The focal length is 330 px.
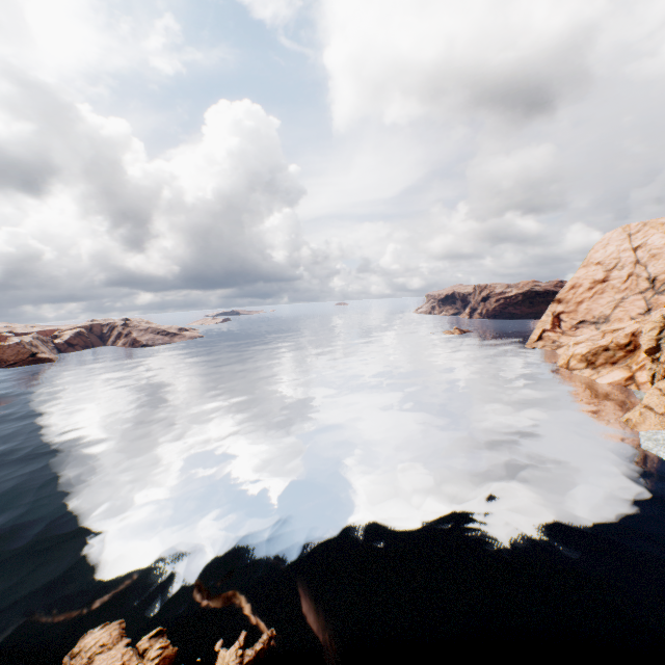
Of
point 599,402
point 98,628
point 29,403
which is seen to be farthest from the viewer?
point 29,403

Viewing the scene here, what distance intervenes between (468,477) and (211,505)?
70.9 ft

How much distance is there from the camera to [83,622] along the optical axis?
17.7 metres

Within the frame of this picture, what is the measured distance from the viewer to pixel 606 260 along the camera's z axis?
78312 mm

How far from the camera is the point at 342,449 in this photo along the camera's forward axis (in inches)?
1382

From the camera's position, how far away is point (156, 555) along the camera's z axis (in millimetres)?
22062

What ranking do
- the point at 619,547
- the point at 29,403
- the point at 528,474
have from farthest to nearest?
the point at 29,403 > the point at 528,474 > the point at 619,547

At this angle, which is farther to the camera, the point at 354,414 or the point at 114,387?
the point at 114,387

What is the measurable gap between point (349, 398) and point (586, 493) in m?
30.7

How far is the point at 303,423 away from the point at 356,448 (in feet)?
32.1

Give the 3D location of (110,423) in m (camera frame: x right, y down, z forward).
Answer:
(-31.46, 12.89, 47.16)

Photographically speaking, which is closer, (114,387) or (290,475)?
(290,475)

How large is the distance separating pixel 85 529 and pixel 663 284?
317ft

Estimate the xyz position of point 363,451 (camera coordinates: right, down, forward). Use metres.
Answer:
(3.17, 12.29, 34.34)

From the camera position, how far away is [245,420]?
45031 mm

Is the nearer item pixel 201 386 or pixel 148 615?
pixel 148 615

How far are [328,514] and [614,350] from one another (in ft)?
178

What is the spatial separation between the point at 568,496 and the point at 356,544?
55.3 ft

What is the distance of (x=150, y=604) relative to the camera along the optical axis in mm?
18531

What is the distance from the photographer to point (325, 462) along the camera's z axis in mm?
32531

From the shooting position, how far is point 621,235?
7762 centimetres

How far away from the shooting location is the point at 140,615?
1788cm

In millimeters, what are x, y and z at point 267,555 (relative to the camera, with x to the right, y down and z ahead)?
(-4196, 14401, 21484)
